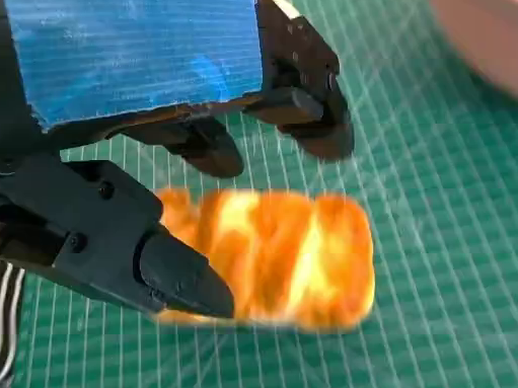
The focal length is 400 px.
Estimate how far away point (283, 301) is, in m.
0.148
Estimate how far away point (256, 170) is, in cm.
22.8
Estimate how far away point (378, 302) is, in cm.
18.4
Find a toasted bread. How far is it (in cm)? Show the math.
Pixel: (279, 262)
Edges: (262, 324), (267, 190)
Apparent size = √((267 − 262)² + (324 − 190)²) = 134 px
Physical size ≈ 5.5 cm
Distance = focal length × physical size / apparent size = 400 × 5.5 / 134 = 16.4 cm
